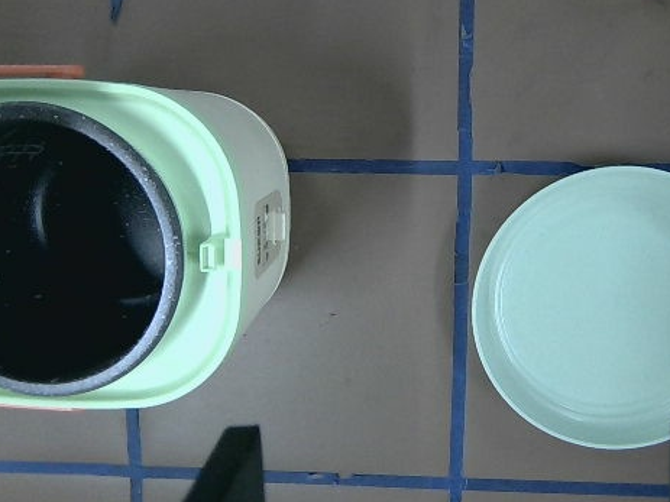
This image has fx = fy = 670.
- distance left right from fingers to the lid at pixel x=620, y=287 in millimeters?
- Right by 134 millimetres
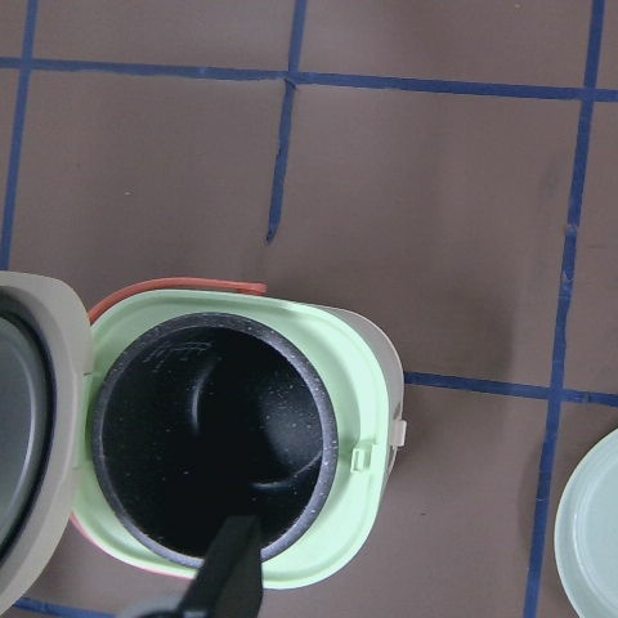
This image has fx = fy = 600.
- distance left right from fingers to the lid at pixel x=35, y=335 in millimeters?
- Left by 195 millimetres
